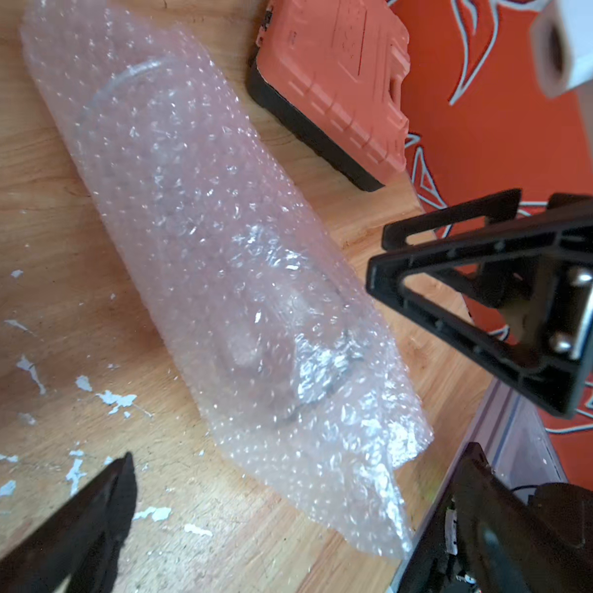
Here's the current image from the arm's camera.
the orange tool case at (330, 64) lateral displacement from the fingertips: right: 3.2 cm
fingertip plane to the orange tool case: 31.6 cm
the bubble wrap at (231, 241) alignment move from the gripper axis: left: 3.4 cm, up: 3.0 cm
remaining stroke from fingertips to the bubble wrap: 10.1 cm
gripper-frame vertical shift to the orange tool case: up: 12.2 cm
